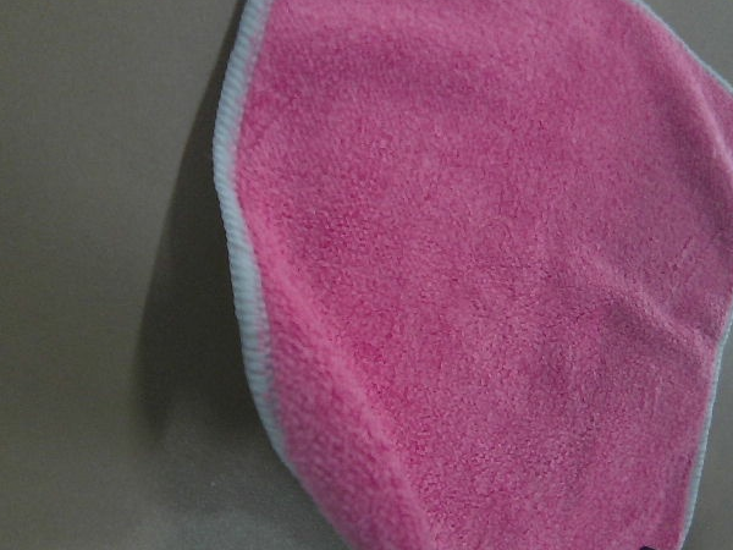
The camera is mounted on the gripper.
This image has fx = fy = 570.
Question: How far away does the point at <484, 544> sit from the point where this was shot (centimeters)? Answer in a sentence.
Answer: The camera is separated from the point at <484, 544> by 19.8 cm.

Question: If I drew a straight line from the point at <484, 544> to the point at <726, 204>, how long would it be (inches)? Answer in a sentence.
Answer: The estimated distance from the point at <726, 204> to the point at <484, 544> is 7.0 in.

